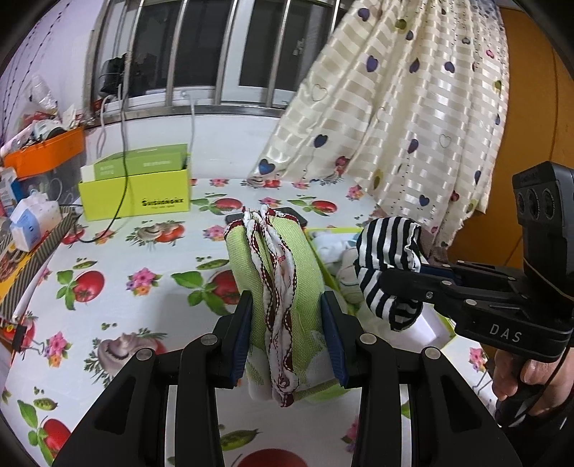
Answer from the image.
Tell me the distance from the viewpoint to the spot at pixel (145,148).
(1) 5 inches
(2) 9 inches
(3) 17 inches
(4) 31 inches
-> (3) 17 inches
Please give distance of the spot at pixel (145,148) from the spot at pixel (342,348).
(1) 23 inches
(2) 41 inches
-> (1) 23 inches
distance camera the spot at pixel (342,348)
(1) 5 inches
(2) 3 inches
-> (2) 3 inches
how much deeper in the frame is the spot at pixel (211,177) than the spot at pixel (297,234)
(1) 18 inches
(2) 9 inches
-> (1) 18 inches
Which of the spot at pixel (197,214) and the spot at pixel (244,99) is the camera farther from?
(1) the spot at pixel (244,99)
(2) the spot at pixel (197,214)
-> (1) the spot at pixel (244,99)
In this picture, how far from the camera is the spot at pixel (315,234)?
(1) 14 inches
(2) 9 inches
-> (1) 14 inches
Report the point-to-point distance between the spot at pixel (315,234) and the spot at pixel (244,99).
(1) 11 inches
(2) 19 inches
-> (2) 19 inches
